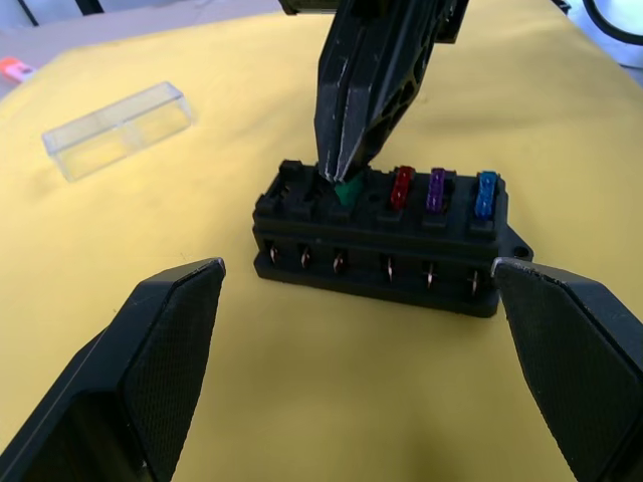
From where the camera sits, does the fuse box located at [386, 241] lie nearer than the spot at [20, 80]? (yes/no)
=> Yes.
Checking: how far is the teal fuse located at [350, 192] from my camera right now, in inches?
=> 6
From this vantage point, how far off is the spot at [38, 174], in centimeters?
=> 27
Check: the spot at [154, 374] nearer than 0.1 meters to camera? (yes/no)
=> Yes.
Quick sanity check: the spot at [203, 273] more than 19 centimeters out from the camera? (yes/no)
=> No.
